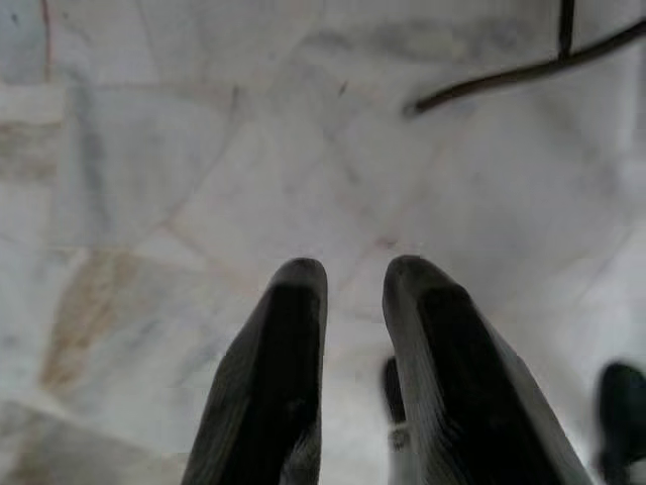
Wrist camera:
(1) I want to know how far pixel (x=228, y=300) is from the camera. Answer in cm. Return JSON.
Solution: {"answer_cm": 68.9}
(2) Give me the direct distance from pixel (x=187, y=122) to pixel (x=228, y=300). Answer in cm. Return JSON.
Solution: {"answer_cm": 35.3}
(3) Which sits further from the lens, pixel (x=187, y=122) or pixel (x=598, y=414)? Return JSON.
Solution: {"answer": "pixel (x=187, y=122)"}
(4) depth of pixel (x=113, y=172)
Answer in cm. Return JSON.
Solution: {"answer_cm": 79.8}
